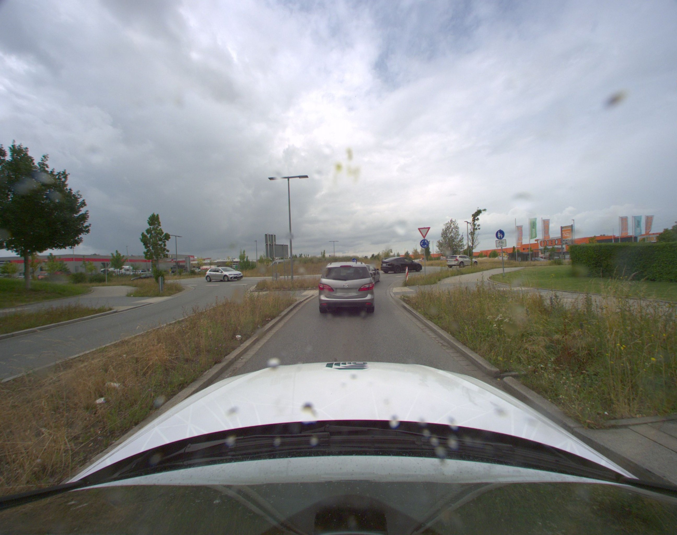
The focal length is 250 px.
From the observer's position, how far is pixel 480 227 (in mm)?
24811

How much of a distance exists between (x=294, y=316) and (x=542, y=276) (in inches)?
588

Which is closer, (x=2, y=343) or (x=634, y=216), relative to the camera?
(x=2, y=343)

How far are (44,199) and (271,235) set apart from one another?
1237cm

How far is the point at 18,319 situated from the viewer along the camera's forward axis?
742 centimetres

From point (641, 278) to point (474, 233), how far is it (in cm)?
1530

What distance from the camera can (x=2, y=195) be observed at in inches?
495

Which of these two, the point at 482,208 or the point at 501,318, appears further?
the point at 482,208

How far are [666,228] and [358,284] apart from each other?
49883 mm

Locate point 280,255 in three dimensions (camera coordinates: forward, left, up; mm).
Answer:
(17711, 4379, 713)

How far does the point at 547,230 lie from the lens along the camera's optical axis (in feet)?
177

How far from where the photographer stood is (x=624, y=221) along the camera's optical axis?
5660 centimetres

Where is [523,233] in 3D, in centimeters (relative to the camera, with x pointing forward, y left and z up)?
(5333, -3792, 671)

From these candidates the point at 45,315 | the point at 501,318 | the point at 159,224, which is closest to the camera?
the point at 501,318

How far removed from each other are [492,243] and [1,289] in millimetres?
28766

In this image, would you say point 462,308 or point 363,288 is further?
point 363,288

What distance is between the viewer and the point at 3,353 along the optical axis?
5400 millimetres

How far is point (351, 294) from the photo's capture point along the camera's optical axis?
7500 mm

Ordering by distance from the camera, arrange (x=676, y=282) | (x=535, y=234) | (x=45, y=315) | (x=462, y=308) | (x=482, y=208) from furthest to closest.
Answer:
(x=535, y=234) > (x=482, y=208) > (x=676, y=282) > (x=45, y=315) > (x=462, y=308)

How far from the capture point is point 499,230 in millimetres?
15600

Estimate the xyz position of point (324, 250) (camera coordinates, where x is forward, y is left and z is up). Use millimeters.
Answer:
(36995, 2774, 2200)

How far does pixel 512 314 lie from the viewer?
4.30 m

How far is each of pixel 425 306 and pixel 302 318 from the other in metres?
3.42
